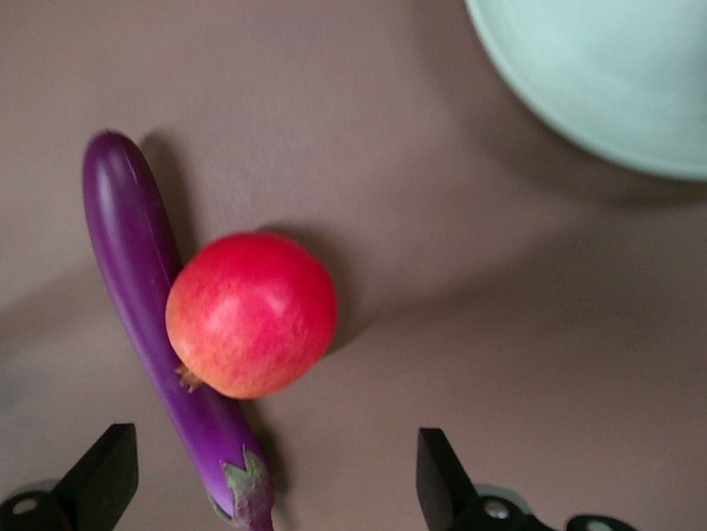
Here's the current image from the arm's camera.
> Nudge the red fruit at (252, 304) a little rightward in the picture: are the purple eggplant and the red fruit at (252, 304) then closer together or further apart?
further apart
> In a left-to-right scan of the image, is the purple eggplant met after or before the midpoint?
before
